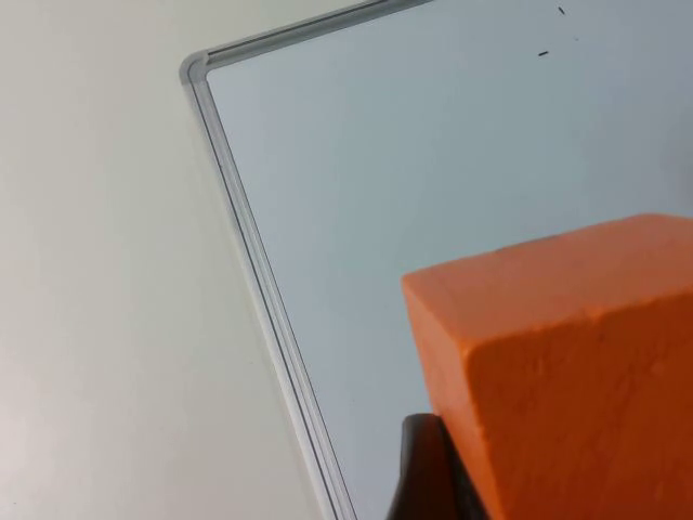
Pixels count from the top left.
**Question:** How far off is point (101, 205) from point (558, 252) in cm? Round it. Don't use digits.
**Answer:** Thirty-eight centimetres.

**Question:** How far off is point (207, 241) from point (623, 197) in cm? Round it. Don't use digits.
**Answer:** Twenty-seven centimetres.

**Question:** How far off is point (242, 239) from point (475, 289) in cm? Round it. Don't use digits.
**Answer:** Thirty-three centimetres.

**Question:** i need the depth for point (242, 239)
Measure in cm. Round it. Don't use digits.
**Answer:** Forty-three centimetres.

